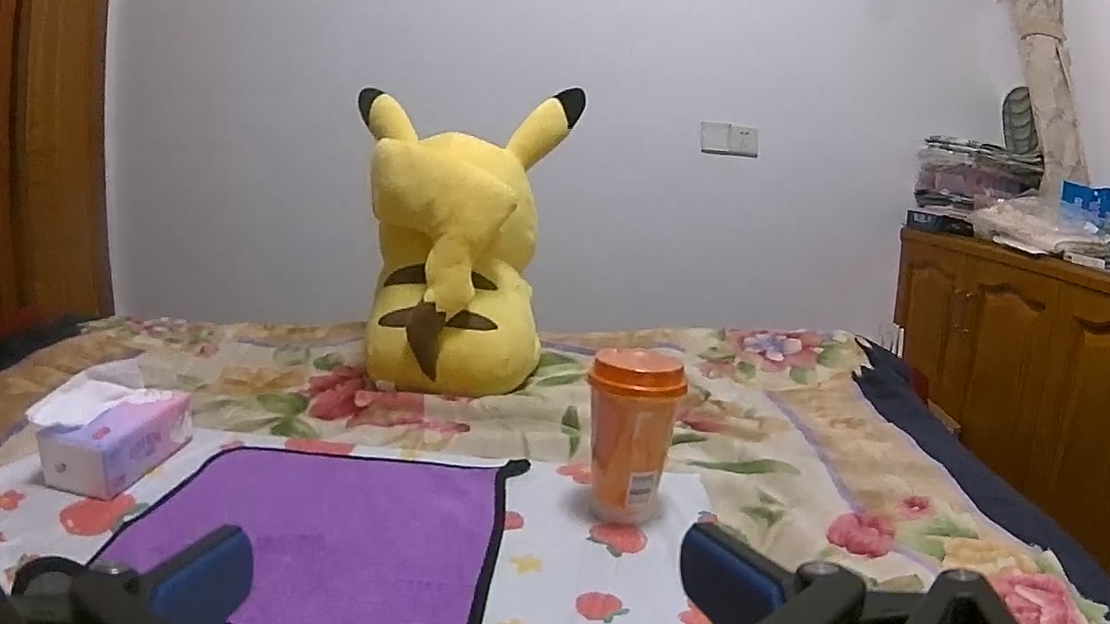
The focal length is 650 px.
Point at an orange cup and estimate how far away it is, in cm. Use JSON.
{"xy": [633, 447], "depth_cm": 49.8}
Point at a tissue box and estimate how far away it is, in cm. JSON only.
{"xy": [115, 447], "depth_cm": 52.0}
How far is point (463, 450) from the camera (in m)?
0.711
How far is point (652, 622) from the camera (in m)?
0.395
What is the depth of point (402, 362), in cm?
84.3
